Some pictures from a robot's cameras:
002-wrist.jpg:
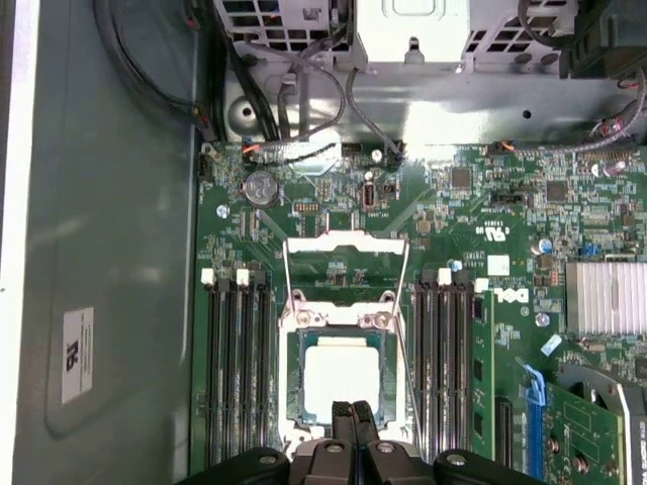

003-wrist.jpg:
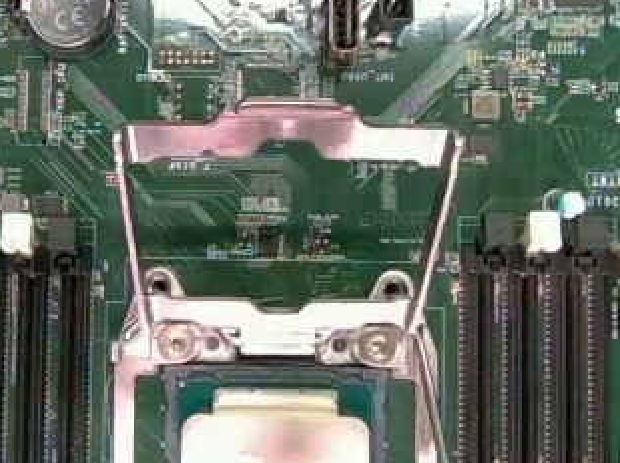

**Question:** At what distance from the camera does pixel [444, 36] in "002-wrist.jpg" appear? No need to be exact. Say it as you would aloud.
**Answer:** seventeen centimetres

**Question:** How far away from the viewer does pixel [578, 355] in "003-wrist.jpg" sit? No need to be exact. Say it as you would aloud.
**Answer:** nineteen centimetres

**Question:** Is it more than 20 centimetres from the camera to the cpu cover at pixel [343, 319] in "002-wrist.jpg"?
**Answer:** yep

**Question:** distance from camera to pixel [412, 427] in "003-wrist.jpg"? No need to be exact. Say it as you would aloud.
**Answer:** nineteen centimetres

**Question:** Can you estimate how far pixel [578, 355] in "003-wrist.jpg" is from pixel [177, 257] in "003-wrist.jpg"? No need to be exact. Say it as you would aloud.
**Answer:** ten centimetres

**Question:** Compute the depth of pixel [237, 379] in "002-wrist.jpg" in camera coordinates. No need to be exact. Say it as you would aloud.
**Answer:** twenty-four centimetres

